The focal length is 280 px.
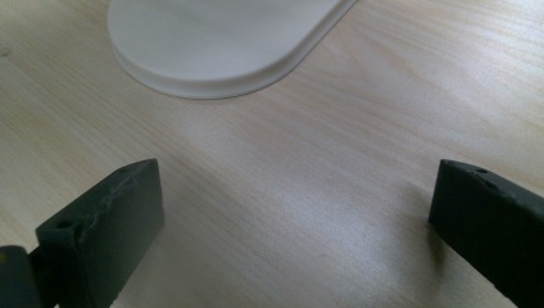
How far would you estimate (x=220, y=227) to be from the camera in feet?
0.325

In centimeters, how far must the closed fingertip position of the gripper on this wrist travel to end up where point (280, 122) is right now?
2.1

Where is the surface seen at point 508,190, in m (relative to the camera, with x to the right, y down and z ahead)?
(0.054, 0.008, 0.063)

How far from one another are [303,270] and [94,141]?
0.097 metres

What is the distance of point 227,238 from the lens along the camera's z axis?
0.097 meters

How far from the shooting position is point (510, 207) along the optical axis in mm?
61

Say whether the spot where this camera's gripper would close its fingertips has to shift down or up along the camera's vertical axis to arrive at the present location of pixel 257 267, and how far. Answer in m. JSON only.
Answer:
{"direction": "down", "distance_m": 0.032}

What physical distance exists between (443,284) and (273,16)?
0.133 metres

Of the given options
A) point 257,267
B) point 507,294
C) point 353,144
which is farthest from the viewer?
point 353,144

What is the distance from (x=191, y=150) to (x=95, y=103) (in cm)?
5.2

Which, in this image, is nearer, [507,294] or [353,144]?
[507,294]

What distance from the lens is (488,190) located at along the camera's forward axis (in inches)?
2.59

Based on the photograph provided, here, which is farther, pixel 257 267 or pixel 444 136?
pixel 444 136

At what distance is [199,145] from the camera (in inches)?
4.48

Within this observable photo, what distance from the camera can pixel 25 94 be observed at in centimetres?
12.5

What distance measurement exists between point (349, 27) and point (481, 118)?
7.6cm

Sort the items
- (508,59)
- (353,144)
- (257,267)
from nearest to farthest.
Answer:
(257,267), (353,144), (508,59)

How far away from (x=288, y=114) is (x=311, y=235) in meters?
0.051

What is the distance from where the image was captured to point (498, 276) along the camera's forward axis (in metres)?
0.064

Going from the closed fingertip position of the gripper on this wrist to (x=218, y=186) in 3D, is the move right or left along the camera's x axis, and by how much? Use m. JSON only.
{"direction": "left", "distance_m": 0.029}

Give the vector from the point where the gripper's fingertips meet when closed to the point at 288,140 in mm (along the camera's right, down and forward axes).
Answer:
(-2, -12, 3)

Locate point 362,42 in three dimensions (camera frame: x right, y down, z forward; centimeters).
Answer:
(4.6, -5.6, 14.1)

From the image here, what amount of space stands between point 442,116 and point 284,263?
0.092 metres

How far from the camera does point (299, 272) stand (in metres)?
0.092

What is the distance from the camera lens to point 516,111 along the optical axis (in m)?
0.123

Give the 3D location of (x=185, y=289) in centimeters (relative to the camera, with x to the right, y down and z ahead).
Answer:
(-2.8, 4.4, 9.0)

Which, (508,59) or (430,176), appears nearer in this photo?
(430,176)
